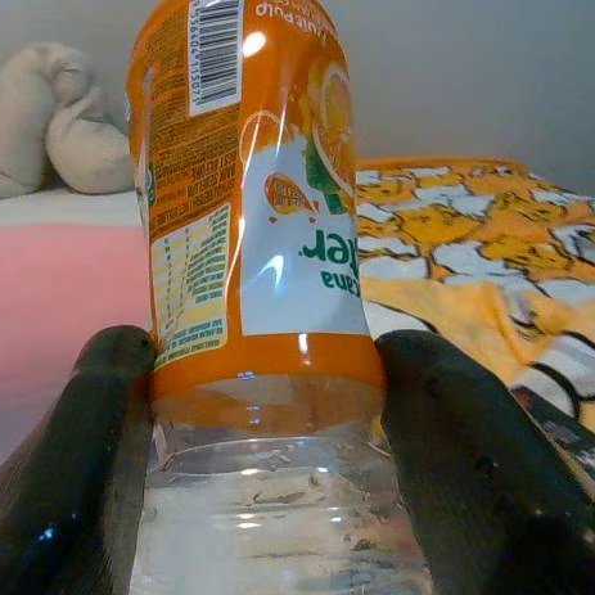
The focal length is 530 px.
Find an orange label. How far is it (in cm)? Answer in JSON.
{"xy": [242, 134], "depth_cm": 9.7}
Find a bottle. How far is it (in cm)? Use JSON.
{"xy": [275, 433], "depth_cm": 8.8}
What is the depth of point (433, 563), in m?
0.081
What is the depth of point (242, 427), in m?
0.089
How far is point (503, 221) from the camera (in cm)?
80.8
